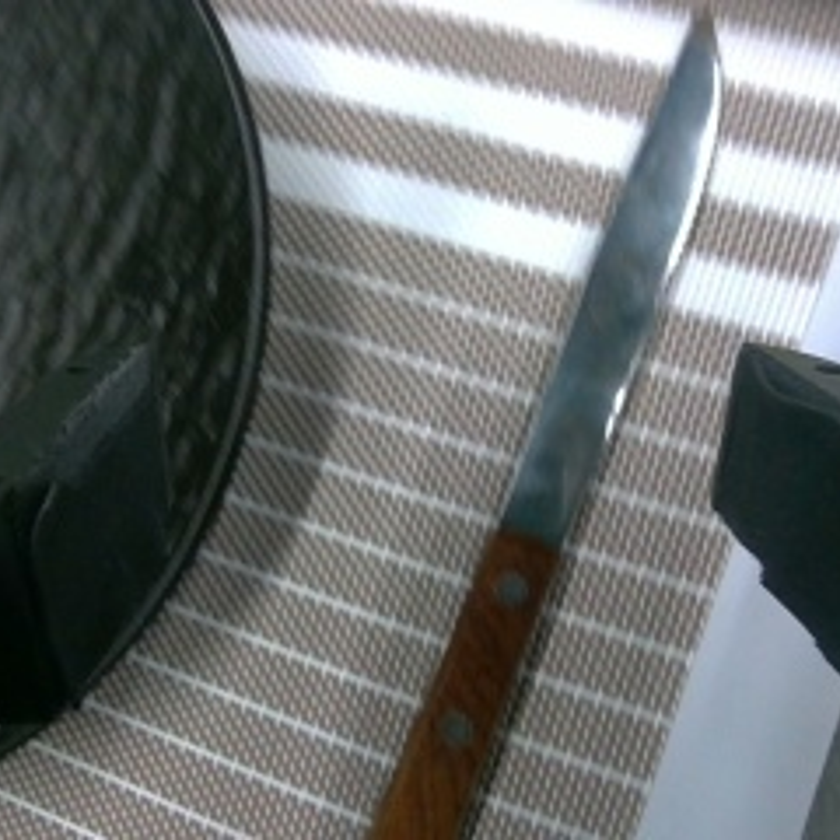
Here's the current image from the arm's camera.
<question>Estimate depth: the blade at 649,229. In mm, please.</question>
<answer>Looking through the camera, the blade at 649,229 is about 147 mm away.</answer>
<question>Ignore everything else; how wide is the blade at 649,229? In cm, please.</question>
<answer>The blade at 649,229 is approximately 1.3 cm in width.</answer>
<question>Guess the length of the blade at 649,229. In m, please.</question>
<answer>The estimate for the length of the blade at 649,229 is 0.101 m.</answer>
